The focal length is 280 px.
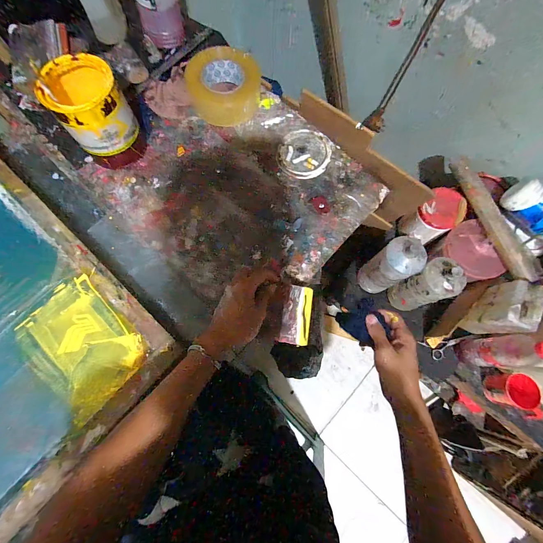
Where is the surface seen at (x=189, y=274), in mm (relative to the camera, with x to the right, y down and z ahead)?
(-142, 5, 485)

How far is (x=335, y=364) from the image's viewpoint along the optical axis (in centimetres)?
103.8

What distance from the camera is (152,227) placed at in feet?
1.658

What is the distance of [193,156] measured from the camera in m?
0.542

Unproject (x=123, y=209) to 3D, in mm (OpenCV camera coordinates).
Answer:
(-270, -113, 510)

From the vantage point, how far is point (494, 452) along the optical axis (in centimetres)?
78.1

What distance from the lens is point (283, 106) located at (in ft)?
1.872

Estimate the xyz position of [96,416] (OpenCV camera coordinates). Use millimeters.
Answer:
(-240, 198, 384)

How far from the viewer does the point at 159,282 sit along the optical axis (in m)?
0.476

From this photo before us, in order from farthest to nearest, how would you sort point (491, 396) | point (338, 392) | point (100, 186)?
1. point (338, 392)
2. point (491, 396)
3. point (100, 186)

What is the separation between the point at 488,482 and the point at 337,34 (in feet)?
4.155

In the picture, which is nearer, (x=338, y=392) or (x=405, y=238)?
(x=405, y=238)

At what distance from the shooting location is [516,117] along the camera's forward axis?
1.860 ft

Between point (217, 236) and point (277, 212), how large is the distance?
0.382 ft

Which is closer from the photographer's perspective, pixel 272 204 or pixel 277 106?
pixel 272 204

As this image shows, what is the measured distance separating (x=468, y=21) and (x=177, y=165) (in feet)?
1.937

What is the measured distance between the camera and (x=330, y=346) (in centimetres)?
105.1

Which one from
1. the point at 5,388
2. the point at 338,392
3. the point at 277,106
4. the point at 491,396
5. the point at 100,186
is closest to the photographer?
the point at 5,388

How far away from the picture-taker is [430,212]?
647 mm

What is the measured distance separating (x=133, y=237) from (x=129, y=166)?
0.141m

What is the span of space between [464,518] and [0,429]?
62.0cm

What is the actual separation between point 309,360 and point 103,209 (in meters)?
0.655

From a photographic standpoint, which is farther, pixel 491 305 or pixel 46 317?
pixel 491 305
